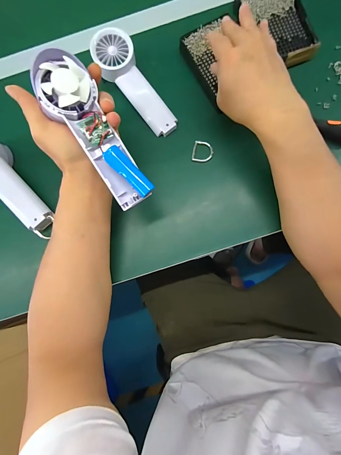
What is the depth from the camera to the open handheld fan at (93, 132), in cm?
25.5
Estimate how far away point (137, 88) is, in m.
0.349
